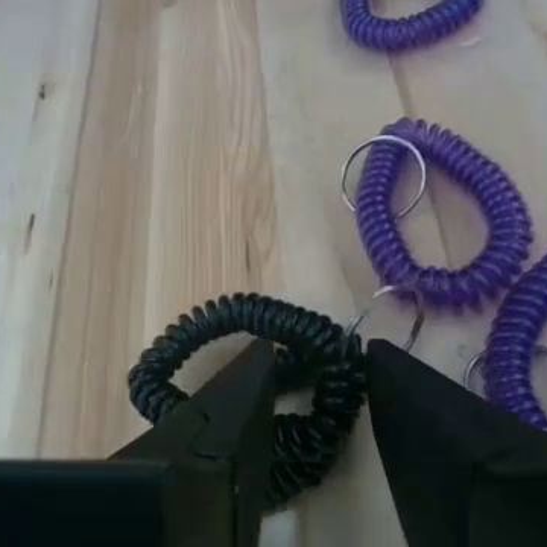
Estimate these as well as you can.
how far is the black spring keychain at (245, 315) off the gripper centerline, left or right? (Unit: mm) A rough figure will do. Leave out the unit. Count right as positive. -18
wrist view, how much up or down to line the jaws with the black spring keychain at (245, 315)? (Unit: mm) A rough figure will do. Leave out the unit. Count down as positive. -7
